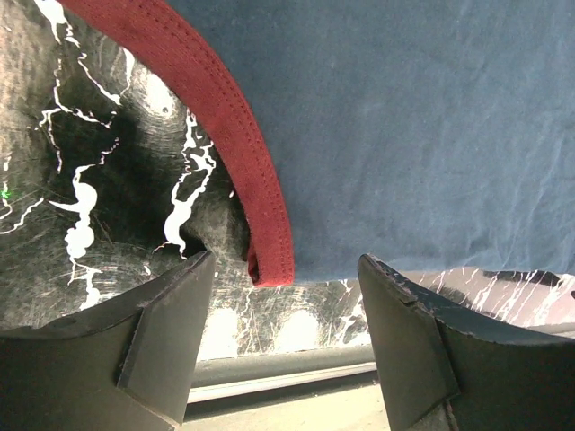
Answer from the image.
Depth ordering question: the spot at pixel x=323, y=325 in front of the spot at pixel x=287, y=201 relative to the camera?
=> nope
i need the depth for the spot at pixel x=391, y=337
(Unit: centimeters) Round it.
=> 10
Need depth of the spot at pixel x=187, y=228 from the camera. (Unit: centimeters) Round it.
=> 14
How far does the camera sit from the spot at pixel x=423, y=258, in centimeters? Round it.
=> 23
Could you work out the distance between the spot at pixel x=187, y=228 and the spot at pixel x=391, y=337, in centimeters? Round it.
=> 9
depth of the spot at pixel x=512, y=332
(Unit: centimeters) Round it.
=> 7
